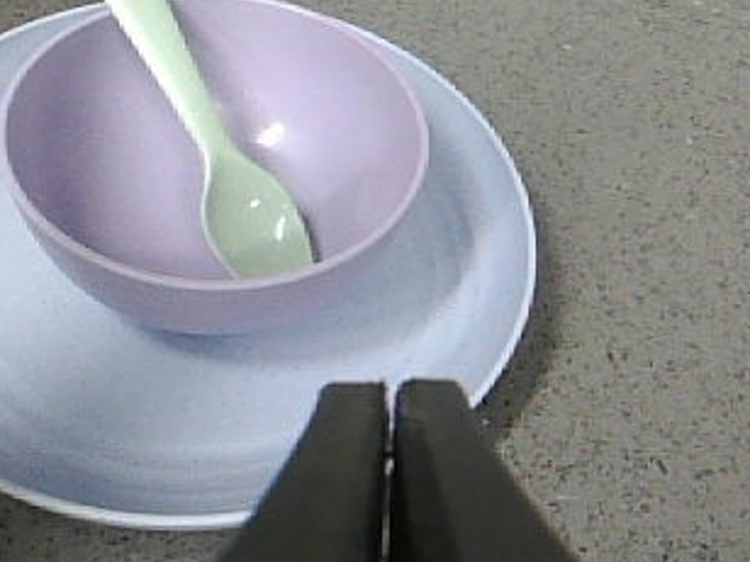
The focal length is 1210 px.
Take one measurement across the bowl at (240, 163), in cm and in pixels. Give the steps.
Real size: about 12.4 cm
Opposite edges: (6, 163), (424, 163)
Apparent size = 424 - 6 = 418 px
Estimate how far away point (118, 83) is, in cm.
41.7
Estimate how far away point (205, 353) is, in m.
0.376
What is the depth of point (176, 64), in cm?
39.7
